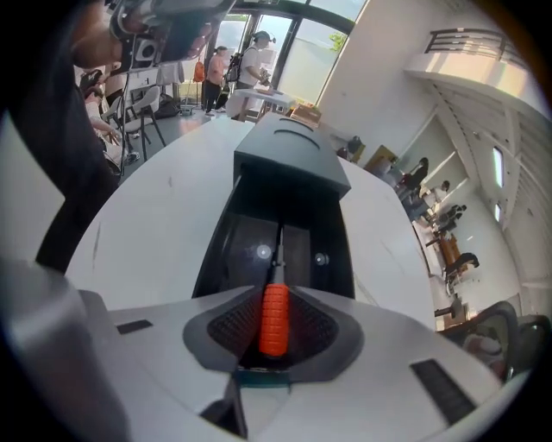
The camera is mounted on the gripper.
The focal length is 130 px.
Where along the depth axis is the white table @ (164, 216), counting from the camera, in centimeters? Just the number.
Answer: 15.6
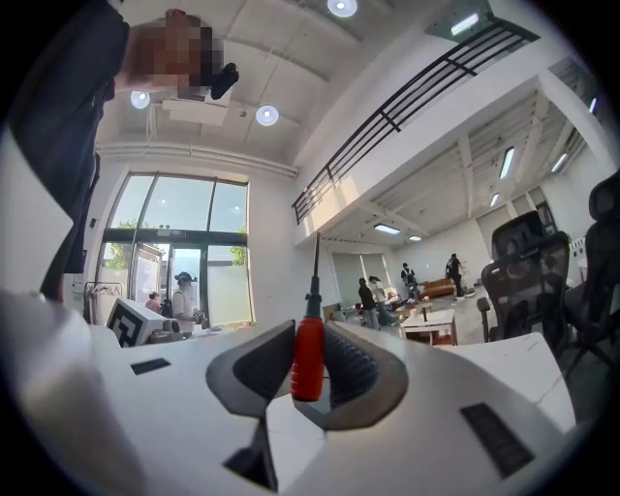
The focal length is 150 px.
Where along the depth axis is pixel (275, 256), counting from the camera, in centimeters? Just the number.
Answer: 357.1
